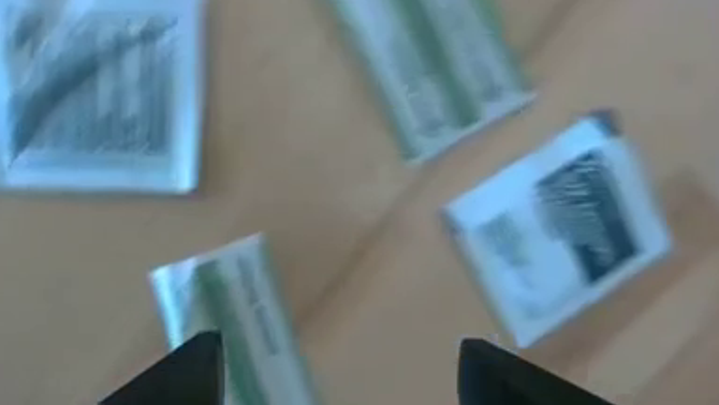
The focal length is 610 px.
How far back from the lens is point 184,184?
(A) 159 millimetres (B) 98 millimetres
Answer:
(A) 159 millimetres
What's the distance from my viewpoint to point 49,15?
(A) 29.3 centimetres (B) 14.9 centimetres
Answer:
(B) 14.9 centimetres
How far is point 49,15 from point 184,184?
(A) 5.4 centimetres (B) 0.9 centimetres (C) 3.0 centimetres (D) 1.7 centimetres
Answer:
(A) 5.4 centimetres
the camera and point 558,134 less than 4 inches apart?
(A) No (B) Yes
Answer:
(A) No
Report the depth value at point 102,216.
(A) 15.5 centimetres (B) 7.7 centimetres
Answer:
(A) 15.5 centimetres
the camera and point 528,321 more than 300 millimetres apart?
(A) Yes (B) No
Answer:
(B) No
